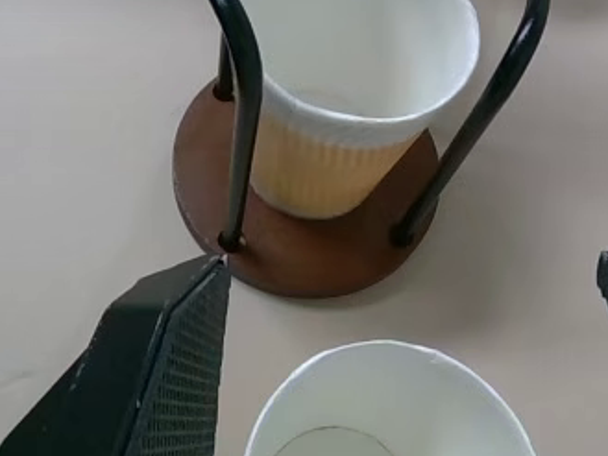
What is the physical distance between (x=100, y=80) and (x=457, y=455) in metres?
0.198

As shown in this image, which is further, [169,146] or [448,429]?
[169,146]

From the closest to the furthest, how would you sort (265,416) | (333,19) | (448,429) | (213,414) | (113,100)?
(213,414)
(265,416)
(448,429)
(333,19)
(113,100)

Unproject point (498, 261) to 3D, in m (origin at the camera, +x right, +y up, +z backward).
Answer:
(0.078, -0.013, -0.292)

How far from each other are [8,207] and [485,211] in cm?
18.5

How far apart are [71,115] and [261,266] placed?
99mm

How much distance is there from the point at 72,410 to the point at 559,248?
0.262 meters

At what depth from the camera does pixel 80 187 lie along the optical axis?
0.279 meters

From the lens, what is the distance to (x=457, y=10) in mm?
223

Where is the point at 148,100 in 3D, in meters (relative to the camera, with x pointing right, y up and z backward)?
(-0.063, 0.052, -0.298)

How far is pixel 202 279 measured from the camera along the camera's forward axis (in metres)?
0.093

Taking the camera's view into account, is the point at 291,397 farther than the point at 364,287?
No

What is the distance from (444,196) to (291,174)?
0.087m

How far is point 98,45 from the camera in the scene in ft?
0.996

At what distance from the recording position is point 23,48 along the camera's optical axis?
11.72 inches

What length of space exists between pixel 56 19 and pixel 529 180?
0.211 metres

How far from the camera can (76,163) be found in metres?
0.283

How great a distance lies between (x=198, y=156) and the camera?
28.2 cm

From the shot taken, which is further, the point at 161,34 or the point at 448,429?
the point at 161,34

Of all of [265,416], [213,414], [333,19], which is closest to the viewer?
[213,414]

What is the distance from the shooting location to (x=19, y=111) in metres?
0.287

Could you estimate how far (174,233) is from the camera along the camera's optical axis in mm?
277

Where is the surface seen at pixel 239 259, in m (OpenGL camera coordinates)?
(-0.023, -0.011, -0.268)
